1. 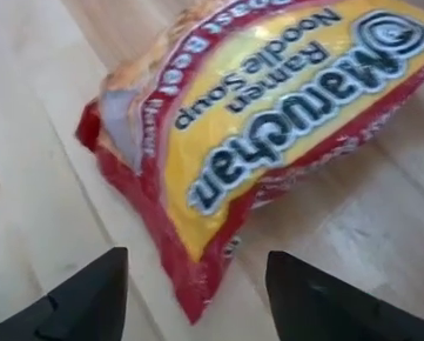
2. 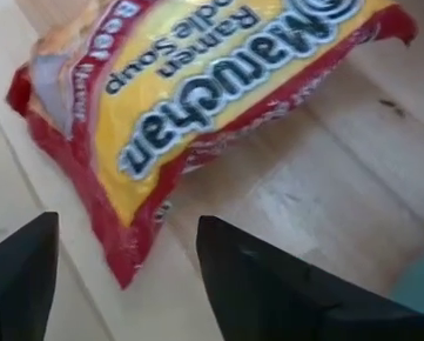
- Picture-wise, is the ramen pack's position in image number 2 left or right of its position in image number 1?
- Left
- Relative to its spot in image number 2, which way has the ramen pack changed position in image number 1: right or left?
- Right
